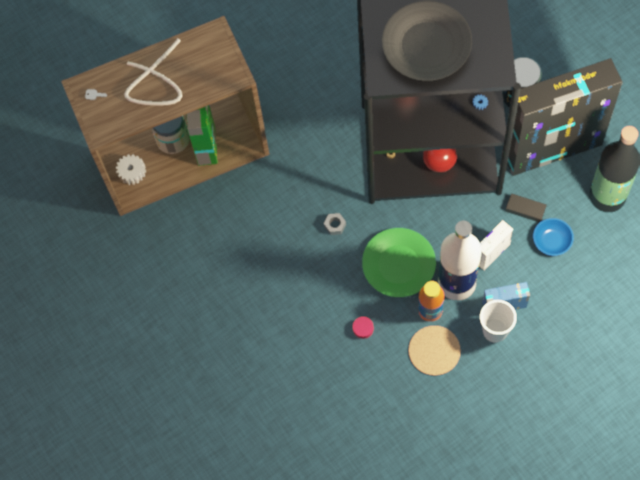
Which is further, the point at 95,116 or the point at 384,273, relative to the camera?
the point at 384,273

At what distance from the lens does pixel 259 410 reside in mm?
2896

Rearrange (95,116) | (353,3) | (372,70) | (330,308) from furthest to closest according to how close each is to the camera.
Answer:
(353,3), (330,308), (95,116), (372,70)

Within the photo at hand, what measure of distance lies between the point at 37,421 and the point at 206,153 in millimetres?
639

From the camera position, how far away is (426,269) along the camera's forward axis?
2972 millimetres

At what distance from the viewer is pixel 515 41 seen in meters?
3.160

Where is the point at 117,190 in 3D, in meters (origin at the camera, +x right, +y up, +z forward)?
(-0.423, 0.103, 3.069)

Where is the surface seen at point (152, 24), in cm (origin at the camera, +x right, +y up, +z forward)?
(-36.6, 47.1, 321.7)

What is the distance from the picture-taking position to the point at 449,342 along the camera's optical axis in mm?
2923

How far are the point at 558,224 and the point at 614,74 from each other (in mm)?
350

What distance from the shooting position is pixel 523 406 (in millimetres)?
2874

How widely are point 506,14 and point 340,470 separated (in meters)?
0.924

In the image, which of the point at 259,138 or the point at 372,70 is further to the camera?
the point at 259,138

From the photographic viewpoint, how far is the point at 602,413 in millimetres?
2862

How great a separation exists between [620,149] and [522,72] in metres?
0.323

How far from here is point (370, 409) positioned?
9.470 ft

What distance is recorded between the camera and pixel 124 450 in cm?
288.0
